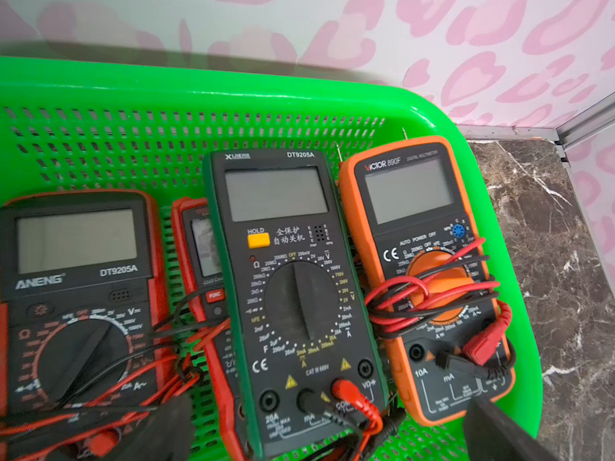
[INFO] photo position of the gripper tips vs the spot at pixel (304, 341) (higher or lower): lower
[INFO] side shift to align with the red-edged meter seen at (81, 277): left by 15.4 cm
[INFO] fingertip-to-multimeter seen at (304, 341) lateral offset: left by 1.3 cm
